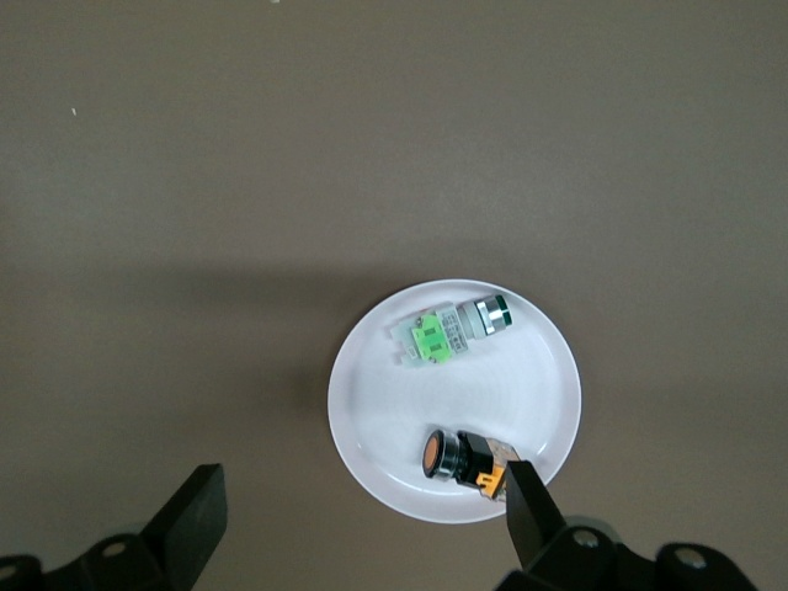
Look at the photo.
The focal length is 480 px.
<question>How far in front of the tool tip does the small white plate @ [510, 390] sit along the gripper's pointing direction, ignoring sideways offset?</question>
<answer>19.3 centimeters</answer>
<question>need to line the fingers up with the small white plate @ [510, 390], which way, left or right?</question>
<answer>right</answer>
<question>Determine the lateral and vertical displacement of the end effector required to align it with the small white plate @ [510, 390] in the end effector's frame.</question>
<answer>9.8 centimeters to the right and 3.4 centimeters down</answer>
